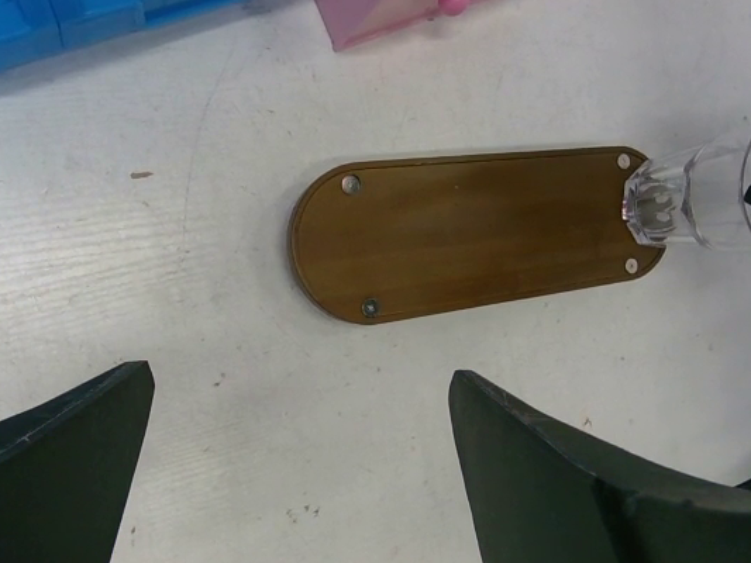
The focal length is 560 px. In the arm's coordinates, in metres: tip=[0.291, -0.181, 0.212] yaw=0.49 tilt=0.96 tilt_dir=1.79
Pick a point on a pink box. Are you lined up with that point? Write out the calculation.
Pink box: at (365, 6)
Where the gripper would land if lowered straight down: (198, 352)
Error right in the picture ≈ 0.083 m
Error up in the picture ≈ 0.197 m
Picture right, in the arm's axes = (cos(yaw), sin(yaw)) = (cos(0.49), sin(0.49)) = (0.882, 0.471)
Picture up, in the arm's axes = (-sin(yaw), cos(yaw)) = (-0.471, 0.882)
Move = error right × picture right + error up × picture up = 0.083 × (0.882, 0.471) + 0.197 × (-0.471, 0.882) = (-0.020, 0.213) m
Target = tip + move = (0.291, -0.181) + (-0.020, 0.213) = (0.271, 0.032) m
Distance to move = √((-0.020)² + 0.213²) = 0.214 m
Lined up (within 0.02 m)? 0.214 ≥ 0.02, so no
